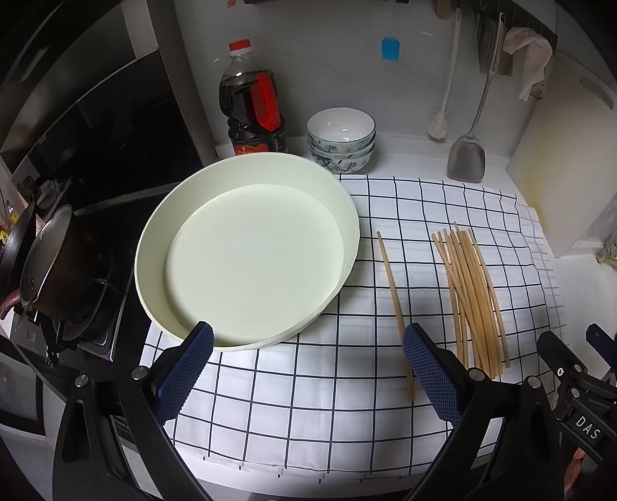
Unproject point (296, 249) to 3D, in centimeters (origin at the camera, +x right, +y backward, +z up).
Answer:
(-1.6, -30.9, 1.0)

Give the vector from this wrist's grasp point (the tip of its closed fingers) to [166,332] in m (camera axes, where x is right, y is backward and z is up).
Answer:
(-0.144, -0.068, -0.040)

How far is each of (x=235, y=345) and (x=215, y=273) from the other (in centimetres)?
10.2

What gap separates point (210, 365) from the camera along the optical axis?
25.4 cm

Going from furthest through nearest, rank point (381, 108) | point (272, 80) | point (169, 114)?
point (381, 108)
point (169, 114)
point (272, 80)

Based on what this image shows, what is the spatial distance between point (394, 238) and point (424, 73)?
1.055ft

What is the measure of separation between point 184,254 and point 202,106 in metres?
0.300

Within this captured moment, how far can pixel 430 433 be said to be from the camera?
192 millimetres

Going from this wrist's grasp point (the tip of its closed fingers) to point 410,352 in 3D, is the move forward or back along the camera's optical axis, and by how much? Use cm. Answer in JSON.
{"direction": "back", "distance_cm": 3.2}

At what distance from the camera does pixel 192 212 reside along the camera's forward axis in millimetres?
353

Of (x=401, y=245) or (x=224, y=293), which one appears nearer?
(x=224, y=293)

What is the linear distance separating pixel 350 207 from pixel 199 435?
33.4 cm

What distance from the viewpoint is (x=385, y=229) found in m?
0.346

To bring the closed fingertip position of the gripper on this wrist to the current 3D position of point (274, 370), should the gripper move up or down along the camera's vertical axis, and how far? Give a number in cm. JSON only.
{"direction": "down", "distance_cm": 9.6}

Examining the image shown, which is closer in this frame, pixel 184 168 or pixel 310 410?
pixel 310 410

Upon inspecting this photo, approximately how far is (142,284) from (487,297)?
0.471 m

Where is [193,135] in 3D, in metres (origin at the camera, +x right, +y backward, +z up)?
(-0.211, -0.352, 0.223)

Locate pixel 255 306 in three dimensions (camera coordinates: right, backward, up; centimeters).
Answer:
(-6.3, -27.1, -5.8)

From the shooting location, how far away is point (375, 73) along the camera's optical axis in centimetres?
31.3

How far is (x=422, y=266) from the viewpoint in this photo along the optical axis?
311mm

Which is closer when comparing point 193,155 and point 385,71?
point 385,71

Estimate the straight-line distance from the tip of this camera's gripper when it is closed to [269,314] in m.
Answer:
0.145

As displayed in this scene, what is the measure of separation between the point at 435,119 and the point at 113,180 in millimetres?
726

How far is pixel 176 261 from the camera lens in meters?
0.309

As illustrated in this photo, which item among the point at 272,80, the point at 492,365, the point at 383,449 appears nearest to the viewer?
the point at 383,449

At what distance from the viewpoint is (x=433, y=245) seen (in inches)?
12.88

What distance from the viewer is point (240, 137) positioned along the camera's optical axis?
33.7 centimetres
